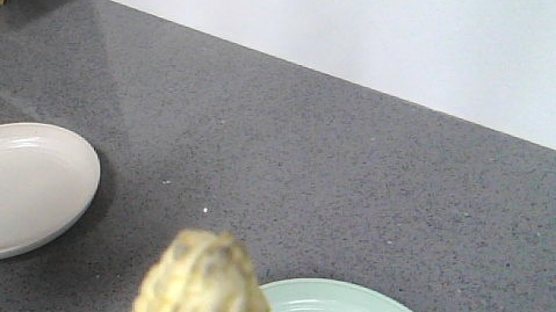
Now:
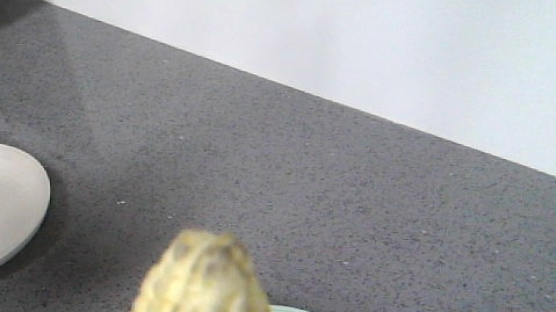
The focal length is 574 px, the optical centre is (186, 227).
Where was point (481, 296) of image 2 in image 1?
[524, 275]
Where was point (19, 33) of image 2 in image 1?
[59, 20]
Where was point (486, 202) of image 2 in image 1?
[527, 187]
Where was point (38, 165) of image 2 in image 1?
[88, 145]
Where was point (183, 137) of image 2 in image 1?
[225, 121]
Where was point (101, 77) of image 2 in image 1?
[142, 63]
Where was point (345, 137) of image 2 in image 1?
[385, 123]
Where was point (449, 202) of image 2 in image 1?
[491, 186]
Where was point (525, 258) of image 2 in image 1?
out of view
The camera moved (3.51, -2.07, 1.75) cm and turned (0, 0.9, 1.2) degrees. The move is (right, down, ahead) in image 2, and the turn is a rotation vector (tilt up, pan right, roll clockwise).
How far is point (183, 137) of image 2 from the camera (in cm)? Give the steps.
Match in image 1: (225, 121)
Lens distortion: small
With the camera's turn undone = (225, 121) rotated by (0, -0.9, -1.2) degrees = (214, 120)
Shift in x = 214 - 183 = 31 px
Pixels from centre = 214 - 186 = 28 px
Depth = (focal length * move right - pixels from centre * move ahead) / shift = (574 * 3.51 - 28 * 1.75) / 31 = (2014.74 - 49) / 31 = 1965.74 / 31 = 63.4 cm
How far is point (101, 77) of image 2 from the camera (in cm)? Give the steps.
Match in image 1: (142, 63)
Lens distortion: small
With the camera's turn undone = (142, 63) rotated by (0, -0.9, -1.2) degrees = (129, 64)
Shift in x = 129 - 101 = 28 px
Pixels from centre = 129 - 186 = -57 px
Depth = (focal length * move right - pixels from centre * move ahead) / shift = (574 * 3.51 - (-57) * 1.75) / 28 = (2014.74 - (-99.75)) / 28 = 2114.49 / 28 = 75.5 cm
